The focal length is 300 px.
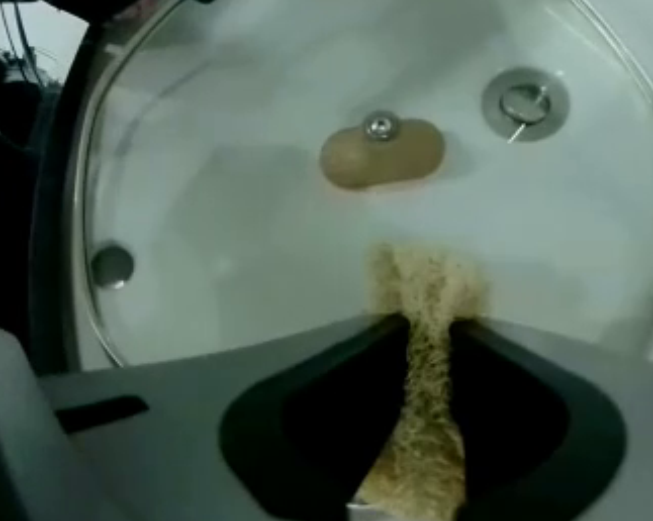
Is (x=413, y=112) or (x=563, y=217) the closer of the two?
(x=563, y=217)

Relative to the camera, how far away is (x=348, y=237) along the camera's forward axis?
0.618ft

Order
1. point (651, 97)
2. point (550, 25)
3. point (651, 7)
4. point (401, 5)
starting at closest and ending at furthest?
point (651, 7) → point (651, 97) → point (550, 25) → point (401, 5)

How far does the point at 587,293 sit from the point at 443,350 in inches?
3.68

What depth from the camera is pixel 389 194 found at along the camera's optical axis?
0.595ft

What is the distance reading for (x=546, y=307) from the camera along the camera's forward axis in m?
0.13

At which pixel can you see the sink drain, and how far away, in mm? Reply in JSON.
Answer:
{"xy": [526, 103], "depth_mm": 145}

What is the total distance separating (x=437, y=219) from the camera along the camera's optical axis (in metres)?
0.17

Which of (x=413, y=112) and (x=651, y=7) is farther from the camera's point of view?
(x=413, y=112)

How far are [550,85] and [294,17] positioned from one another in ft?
0.68

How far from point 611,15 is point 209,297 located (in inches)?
12.53

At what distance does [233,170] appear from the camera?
0.22m

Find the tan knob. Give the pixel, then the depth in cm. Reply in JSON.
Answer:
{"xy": [379, 152], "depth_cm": 16.5}

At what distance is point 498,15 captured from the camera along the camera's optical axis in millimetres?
146

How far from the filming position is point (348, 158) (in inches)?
6.80

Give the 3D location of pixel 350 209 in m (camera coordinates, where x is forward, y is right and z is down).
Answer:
(0.190, 0.014, -0.031)

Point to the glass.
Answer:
(245, 247)

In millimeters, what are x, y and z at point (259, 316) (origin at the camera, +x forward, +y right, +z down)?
(205, -42, 35)

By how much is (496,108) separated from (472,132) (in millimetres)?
24

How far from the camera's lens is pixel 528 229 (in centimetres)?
14.2
